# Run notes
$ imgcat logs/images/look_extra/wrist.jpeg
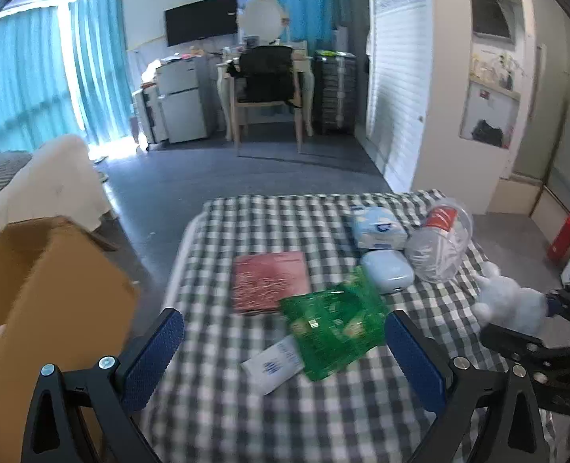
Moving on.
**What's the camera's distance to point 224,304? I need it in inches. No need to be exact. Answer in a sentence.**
It's 8 inches away.

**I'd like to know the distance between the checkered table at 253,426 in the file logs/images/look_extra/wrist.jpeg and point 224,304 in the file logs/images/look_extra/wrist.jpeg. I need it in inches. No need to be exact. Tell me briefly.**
4 inches or so.

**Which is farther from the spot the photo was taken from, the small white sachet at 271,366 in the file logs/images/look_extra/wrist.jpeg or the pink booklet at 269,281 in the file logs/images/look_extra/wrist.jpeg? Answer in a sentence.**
The farther one is the pink booklet.

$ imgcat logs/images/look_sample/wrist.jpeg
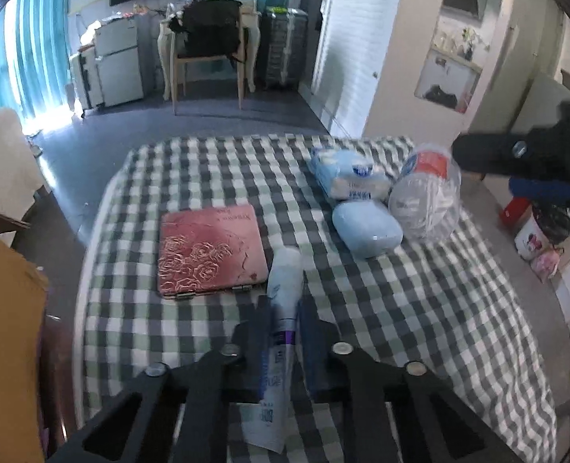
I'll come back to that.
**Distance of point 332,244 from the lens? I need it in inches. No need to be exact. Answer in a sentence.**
I'd estimate 7 inches.

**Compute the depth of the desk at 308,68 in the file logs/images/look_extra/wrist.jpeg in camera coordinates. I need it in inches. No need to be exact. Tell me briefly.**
63 inches, roughly.

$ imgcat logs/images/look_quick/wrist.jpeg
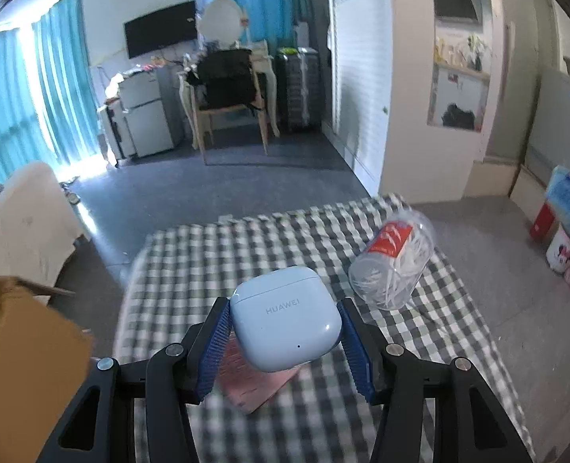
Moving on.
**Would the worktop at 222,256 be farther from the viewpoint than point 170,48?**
No.

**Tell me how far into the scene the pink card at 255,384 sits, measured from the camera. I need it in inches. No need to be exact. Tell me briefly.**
Around 6 inches.

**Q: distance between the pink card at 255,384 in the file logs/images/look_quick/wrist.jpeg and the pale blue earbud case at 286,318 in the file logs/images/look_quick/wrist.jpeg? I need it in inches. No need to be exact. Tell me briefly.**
About 4 inches.

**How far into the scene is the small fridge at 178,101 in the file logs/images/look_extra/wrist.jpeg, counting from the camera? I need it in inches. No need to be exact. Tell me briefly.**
About 71 inches from the camera.

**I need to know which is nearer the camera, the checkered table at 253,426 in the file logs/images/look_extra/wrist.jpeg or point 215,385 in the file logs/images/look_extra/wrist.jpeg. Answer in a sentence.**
The checkered table at 253,426 in the file logs/images/look_extra/wrist.jpeg is closest.

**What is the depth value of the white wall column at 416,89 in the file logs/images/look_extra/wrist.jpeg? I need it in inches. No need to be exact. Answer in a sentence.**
It's 34 inches away.

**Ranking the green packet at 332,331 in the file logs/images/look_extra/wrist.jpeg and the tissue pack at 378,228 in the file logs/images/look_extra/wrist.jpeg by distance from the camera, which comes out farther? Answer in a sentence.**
I'd go with the tissue pack.

